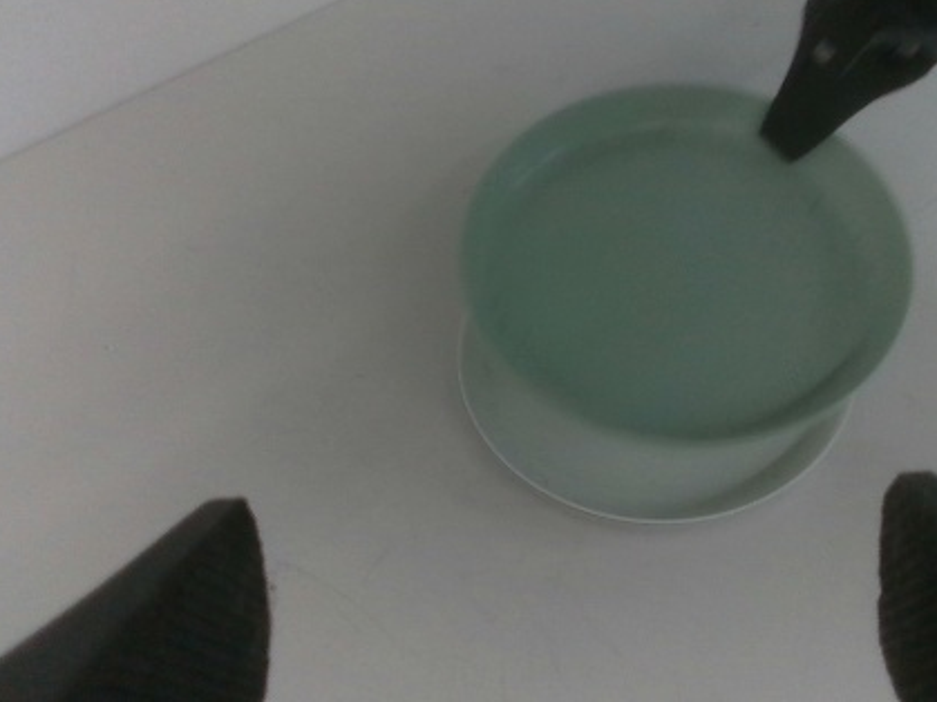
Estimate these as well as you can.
[INFO] the green bowl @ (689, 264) along-axis offset from the jaw tips (centimetres): 32.2
[INFO] the green bowl offset left or right of the gripper (centimetres; positive means right): +5.9
